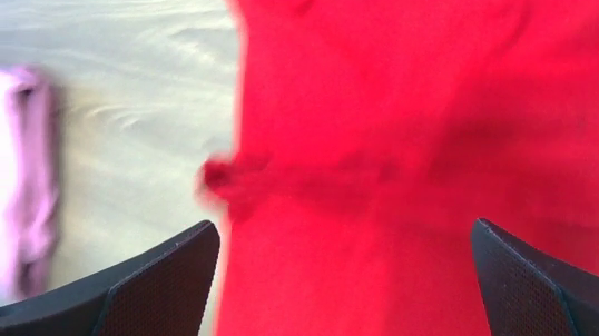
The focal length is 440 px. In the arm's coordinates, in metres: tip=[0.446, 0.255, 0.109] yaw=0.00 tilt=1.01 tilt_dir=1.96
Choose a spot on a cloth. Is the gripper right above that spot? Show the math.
Cloth: pixel (447, 56)
Going straight down, the gripper lands at: (431, 214)
Offset right in the image ≈ 0.010 m
Offset up in the image ≈ 0.078 m
Image right, in the arm's axes = (cos(yaw), sin(yaw)) = (cos(0.00), sin(0.00)) = (1.000, 0.000)
Image up, in the arm's axes = (-sin(yaw), cos(yaw)) = (0.000, 1.000)
Move = offset right × image right + offset up × image up = 0.010 × (1.000, 0.000) + 0.078 × (0.000, 1.000) = (0.010, 0.078) m
New position = tip + move = (0.446, 0.255) + (0.010, 0.078) = (0.456, 0.333) m
Length of the move = √(0.010² + 0.078²) = 0.079 m
Lined up (within 0.02 m)? 0.079 ≥ 0.02, so no
